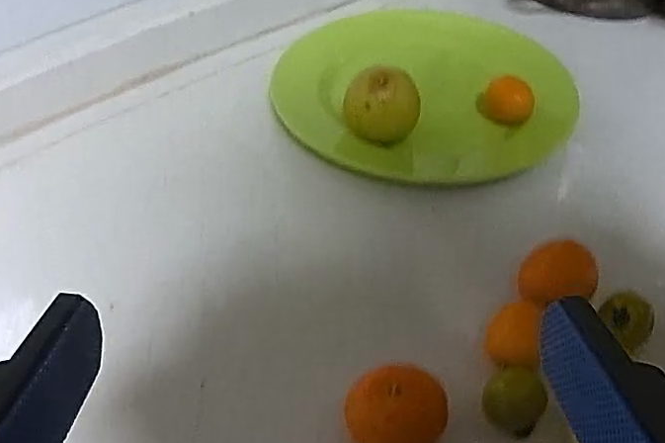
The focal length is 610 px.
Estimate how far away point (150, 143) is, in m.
0.405
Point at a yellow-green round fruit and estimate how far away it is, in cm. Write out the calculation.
Location: (378, 100)
Endpoints: (373, 142), (390, 67)
Span in the image = √((390 - 373)² + (142 - 67)²) = 77 px
Actual span ≈ 4.7 cm
Distance from the camera = focal length · actual span / span in the image = 610 · 4.7 / 77 = 37.2 cm
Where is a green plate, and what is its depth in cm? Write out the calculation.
Location: (456, 55)
Endpoints: (270, 97), (578, 97)
Span in the image = 578 - 270 = 308 px
Actual span ≈ 21.8 cm
Distance from the camera = focal length · actual span / span in the image = 610 · 21.8 / 308 = 43.2 cm
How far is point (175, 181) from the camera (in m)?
0.374
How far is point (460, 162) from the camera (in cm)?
36.5
